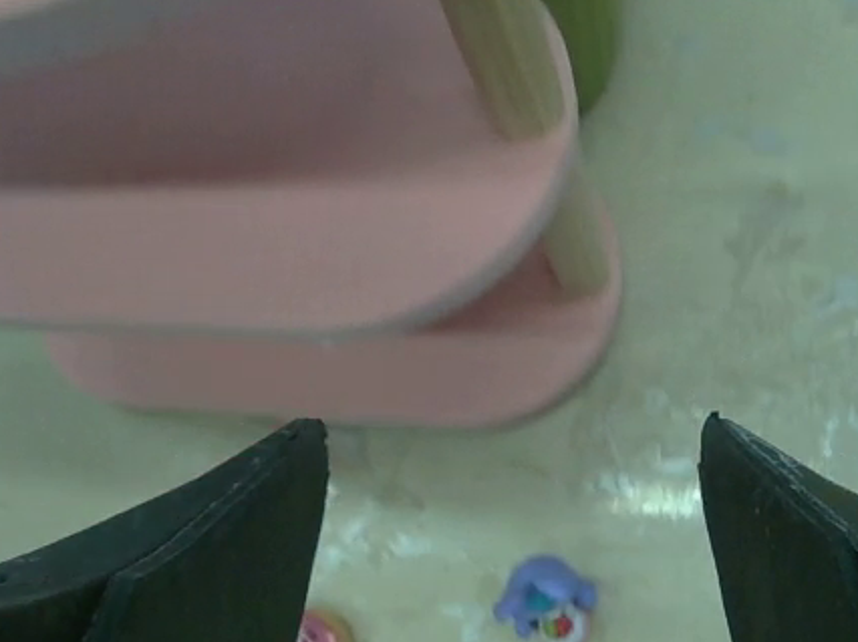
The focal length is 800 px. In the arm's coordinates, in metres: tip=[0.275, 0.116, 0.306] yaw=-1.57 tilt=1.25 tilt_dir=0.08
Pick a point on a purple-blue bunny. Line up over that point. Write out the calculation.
Purple-blue bunny: pixel (544, 584)
Spot straight below the gripper: (644, 572)
Error right in the picture ≈ -0.043 m
Error up in the picture ≈ -0.010 m
Picture right, in the arm's axes = (cos(yaw), sin(yaw)) = (cos(-1.57), sin(-1.57)) = (0.001, -1.000)
Picture up, in the arm's axes = (-sin(yaw), cos(yaw)) = (1.000, 0.001)
Move = error right * picture right + error up * picture up = -0.043 * (0.001, -1.000) + (-0.010) * (1.000, 0.001) = (-0.010, 0.043) m
Goal = tip + move = (0.275, 0.116) + (-0.010, 0.043) = (0.265, 0.159) m
Length of the move = sqrt((-0.010)^2 + 0.043^2) = 0.044 m
Lined up to begin with (within 0.02 m)? 0.044 >= 0.02, so no
